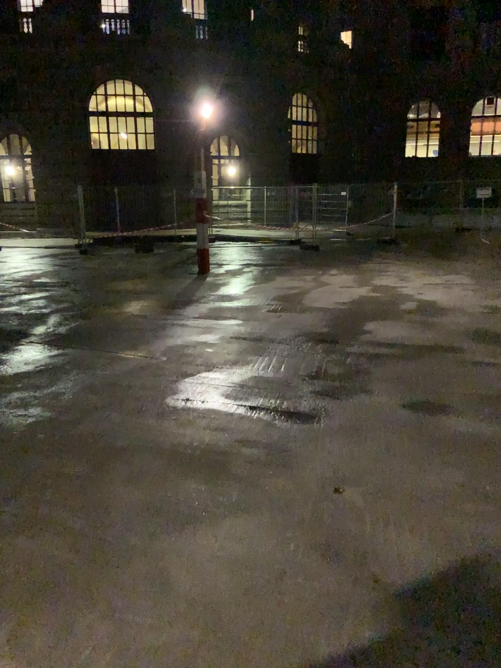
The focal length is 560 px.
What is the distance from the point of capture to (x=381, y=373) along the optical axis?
4.50 metres

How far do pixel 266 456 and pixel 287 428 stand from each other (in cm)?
43

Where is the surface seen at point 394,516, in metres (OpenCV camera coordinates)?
(0.62, 0.82, 2.40)

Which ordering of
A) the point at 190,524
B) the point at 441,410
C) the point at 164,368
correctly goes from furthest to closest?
1. the point at 164,368
2. the point at 441,410
3. the point at 190,524

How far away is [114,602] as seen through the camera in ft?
6.18

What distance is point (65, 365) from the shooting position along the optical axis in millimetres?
4664

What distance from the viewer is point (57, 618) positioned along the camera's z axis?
1805 millimetres

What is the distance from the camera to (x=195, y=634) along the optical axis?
176 cm

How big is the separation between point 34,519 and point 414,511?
1.65m

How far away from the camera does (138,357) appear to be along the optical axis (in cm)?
492

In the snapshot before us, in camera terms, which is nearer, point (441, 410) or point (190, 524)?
point (190, 524)

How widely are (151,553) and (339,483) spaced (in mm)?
993

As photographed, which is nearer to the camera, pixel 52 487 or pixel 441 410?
pixel 52 487

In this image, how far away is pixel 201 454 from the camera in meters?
3.03

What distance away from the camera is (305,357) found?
4.95m

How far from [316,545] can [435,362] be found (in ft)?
9.57

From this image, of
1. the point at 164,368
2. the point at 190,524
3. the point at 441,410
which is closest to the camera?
the point at 190,524

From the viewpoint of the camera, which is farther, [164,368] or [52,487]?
[164,368]

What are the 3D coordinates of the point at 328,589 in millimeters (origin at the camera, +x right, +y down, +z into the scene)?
(277, 919, 1942)

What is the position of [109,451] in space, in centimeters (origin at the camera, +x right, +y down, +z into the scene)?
(-76, 68, 304)

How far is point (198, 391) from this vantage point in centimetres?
406

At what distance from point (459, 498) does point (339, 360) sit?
2.38 meters

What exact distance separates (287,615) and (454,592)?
590 millimetres
